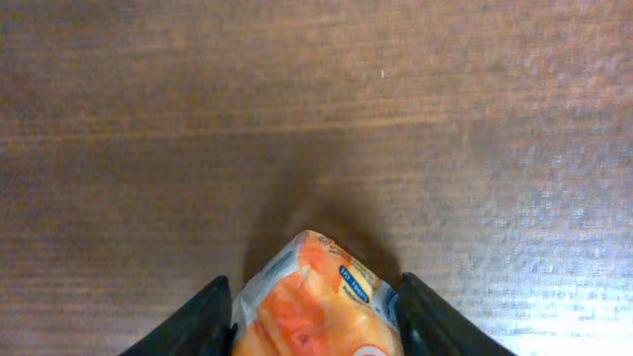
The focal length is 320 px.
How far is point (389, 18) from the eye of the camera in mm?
94

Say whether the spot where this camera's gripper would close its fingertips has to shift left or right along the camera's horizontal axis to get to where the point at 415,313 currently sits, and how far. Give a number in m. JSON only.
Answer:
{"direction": "right", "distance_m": 0.024}

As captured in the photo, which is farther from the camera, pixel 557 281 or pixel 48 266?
pixel 48 266

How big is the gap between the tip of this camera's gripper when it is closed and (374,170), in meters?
0.041

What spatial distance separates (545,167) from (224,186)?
9.8 centimetres

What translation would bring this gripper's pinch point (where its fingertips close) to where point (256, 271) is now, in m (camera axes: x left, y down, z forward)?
(0.019, -0.003, 0.011)

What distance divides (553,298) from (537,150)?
45mm

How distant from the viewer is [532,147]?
0.092m

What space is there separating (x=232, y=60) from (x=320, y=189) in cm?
4.9

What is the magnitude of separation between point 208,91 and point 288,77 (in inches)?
1.05

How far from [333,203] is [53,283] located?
107 millimetres

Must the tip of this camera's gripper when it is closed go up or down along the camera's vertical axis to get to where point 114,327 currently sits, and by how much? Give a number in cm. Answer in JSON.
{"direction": "down", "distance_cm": 2.0}

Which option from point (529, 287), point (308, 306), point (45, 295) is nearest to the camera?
point (308, 306)

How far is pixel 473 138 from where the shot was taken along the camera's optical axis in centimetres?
9.4

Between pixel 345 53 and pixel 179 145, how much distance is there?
0.200ft

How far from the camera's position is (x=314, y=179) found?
0.101m

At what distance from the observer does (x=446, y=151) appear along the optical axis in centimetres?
9.5

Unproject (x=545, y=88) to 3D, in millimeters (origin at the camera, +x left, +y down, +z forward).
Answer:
(-65, -26, 90)

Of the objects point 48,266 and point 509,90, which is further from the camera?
point 48,266

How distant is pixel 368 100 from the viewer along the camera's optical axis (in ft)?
0.318

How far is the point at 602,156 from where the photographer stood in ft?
0.295

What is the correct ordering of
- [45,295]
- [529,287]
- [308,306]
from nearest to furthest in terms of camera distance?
[308,306] < [529,287] < [45,295]

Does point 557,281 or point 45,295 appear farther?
point 45,295

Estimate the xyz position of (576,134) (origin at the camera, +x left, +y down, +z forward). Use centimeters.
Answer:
(-7.3, -1.2, 9.0)

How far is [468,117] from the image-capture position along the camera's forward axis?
9.4 cm

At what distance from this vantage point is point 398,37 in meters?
0.094

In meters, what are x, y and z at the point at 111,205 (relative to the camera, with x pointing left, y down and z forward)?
(0.072, 0.009, 0.111)
